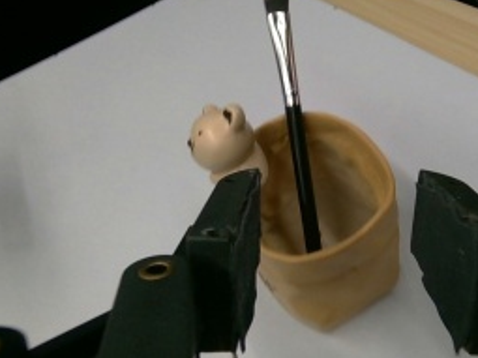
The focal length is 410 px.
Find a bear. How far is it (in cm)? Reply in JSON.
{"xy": [224, 147], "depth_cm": 15.7}
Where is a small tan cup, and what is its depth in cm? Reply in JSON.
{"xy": [328, 282], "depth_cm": 15.7}
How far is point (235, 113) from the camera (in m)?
0.153
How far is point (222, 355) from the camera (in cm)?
20.3
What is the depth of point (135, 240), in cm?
26.3
